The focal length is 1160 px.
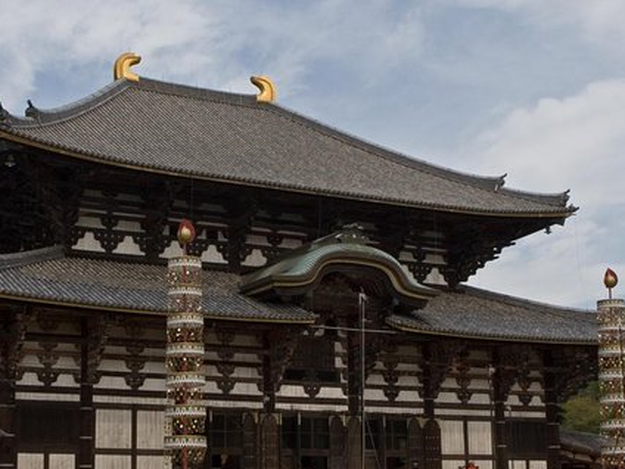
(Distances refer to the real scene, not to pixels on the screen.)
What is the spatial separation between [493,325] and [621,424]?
697 centimetres

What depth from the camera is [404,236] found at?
54747 mm

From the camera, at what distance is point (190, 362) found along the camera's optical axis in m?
40.2

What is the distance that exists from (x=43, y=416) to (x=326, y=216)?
16.4m

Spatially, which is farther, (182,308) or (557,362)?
(557,362)

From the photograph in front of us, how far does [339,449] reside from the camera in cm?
4874

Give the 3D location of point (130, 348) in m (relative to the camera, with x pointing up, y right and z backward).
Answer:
(-4.40, -7.01, -44.63)

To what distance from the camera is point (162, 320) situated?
1744 inches

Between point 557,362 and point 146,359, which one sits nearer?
point 146,359

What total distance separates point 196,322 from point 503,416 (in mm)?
18620

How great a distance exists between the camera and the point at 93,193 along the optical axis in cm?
4780

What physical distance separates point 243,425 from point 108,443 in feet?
19.5

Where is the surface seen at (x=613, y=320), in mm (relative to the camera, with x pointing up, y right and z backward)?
(-3588, 12530, -49008)

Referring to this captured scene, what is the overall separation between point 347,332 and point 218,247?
6.72 metres

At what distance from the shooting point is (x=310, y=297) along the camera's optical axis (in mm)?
47159

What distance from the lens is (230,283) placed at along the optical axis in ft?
161

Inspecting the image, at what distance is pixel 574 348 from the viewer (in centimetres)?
5298

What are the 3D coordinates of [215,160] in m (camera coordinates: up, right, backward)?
(3.28, -4.26, -51.21)

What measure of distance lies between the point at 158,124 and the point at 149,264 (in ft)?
28.2

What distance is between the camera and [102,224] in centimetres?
4800
